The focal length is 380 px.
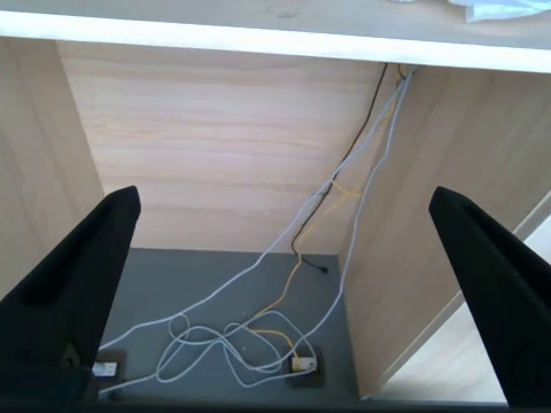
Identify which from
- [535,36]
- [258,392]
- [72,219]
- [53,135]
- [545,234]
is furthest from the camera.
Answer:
[258,392]

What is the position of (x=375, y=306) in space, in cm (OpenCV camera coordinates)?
(25.4, 25.5, 98.7)

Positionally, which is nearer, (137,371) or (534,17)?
(534,17)

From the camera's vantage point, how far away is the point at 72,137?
2.925ft

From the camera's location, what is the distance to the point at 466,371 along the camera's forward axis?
83.8 cm

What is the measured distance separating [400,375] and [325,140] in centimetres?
57.8

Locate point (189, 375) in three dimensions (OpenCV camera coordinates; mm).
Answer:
(-237, 471, 1059)

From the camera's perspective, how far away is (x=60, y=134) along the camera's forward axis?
2.736 ft

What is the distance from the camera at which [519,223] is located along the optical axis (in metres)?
0.52

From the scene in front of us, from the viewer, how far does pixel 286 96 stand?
35.37 inches

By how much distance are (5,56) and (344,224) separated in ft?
3.09

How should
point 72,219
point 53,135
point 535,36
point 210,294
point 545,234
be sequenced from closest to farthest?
point 535,36
point 545,234
point 53,135
point 72,219
point 210,294

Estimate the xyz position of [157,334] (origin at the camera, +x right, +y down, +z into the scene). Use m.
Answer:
(-0.346, 0.377, 1.121)

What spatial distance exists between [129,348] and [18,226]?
537 millimetres

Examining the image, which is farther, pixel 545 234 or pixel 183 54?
pixel 183 54

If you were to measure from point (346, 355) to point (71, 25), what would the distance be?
1.09 metres

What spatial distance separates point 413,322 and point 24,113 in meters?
0.85

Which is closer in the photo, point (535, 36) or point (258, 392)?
point (535, 36)

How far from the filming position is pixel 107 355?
1.07 meters

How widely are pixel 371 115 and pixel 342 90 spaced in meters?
0.10

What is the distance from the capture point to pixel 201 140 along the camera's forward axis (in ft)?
3.23

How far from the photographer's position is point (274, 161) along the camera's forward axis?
3.401ft

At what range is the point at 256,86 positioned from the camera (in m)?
0.88
